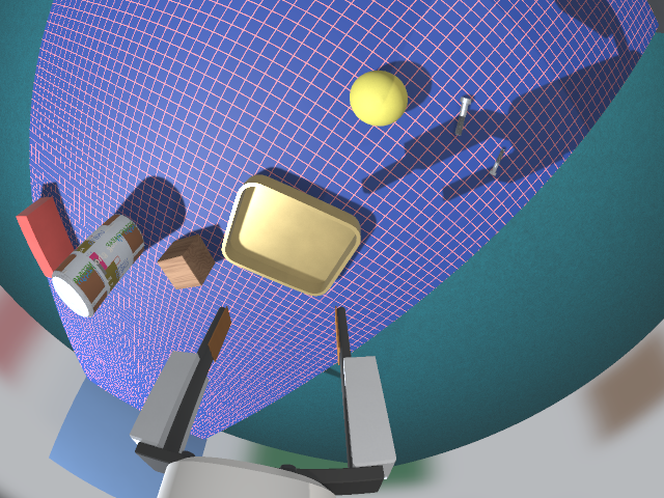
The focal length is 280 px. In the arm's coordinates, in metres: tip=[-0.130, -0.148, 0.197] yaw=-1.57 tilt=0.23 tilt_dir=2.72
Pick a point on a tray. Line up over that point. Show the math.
Tray: at (289, 236)
Going straight down, the gripper lands at: (304, 226)
Offset right in the image ≈ -0.016 m
Offset up in the image ≈ -0.011 m
Image right, in the arm's axes = (cos(yaw), sin(yaw)) = (cos(-1.57), sin(-1.57)) = (0.001, -1.000)
Image up, in the arm's axes = (-sin(yaw), cos(yaw)) = (1.000, 0.001)
Move = offset right × image right + offset up × image up = -0.016 × (0.001, -1.000) + (-0.011) × (1.000, 0.001) = (-0.011, 0.016) m
Goal = tip + move = (-0.130, -0.148) + (-0.011, 0.016) = (-0.141, -0.132) m
Distance to move = √((-0.011)² + 0.016²) = 0.019 m
Lined up before the move (within 0.02 m)? 0.019 < 0.02, so yes
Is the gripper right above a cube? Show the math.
Cube: at (187, 263)
Going straight down, the gripper lands at: (304, 226)
Offset right in the image ≈ -0.121 m
Offset up in the image ≈ -0.022 m
Image right, in the arm's axes = (cos(yaw), sin(yaw)) = (cos(-1.57), sin(-1.57)) = (0.001, -1.000)
Image up, in the arm's axes = (-sin(yaw), cos(yaw)) = (1.000, 0.001)
Move = offset right × image right + offset up × image up = -0.121 × (0.001, -1.000) + (-0.022) × (1.000, 0.001) = (-0.022, 0.121) m
Goal = tip + move = (-0.130, -0.148) + (-0.022, 0.121) = (-0.152, -0.027) m
Distance to move = √((-0.022)² + 0.121²) = 0.123 m
Lined up (within 0.02 m)? 0.123 ≥ 0.02, so no
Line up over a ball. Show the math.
Ball: at (378, 98)
Going straight down, the gripper lands at: (304, 226)
Offset right in the image ≈ 0.060 m
Offset up in the image ≈ 0.125 m
Image right, in the arm's axes = (cos(yaw), sin(yaw)) = (cos(-1.57), sin(-1.57)) = (0.001, -1.000)
Image up, in the arm's axes = (-sin(yaw), cos(yaw)) = (1.000, 0.001)
Move = offset right × image right + offset up × image up = 0.060 × (0.001, -1.000) + 0.125 × (1.000, 0.001) = (0.125, -0.060) m
Goal = tip + move = (-0.130, -0.148) + (0.125, -0.060) = (-0.005, -0.208) m
Distance to move = √(0.125² + (-0.060)²) = 0.139 m
Lined up before the move (within 0.02 m)? 0.139 ≥ 0.02, so no
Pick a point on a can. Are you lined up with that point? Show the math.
Can: at (98, 265)
Going straight down, the gripper lands at: (304, 226)
Offset right in the image ≈ -0.214 m
Offset up in the image ≈ 0.000 m
Image right, in the arm's axes = (cos(yaw), sin(yaw)) = (cos(-1.57), sin(-1.57)) = (0.001, -1.000)
Image up, in the arm's axes = (-sin(yaw), cos(yaw)) = (1.000, 0.001)
Move = offset right × image right + offset up × image up = -0.214 × (0.001, -1.000) + 0.000 × (1.000, 0.001) = (0.000, 0.214) m
Goal = tip + move = (-0.130, -0.148) + (0.000, 0.214) = (-0.130, 0.066) m
Distance to move = √(0.000² + 0.214²) = 0.214 m
Lined up (within 0.02 m)? 0.214 ≥ 0.02, so no
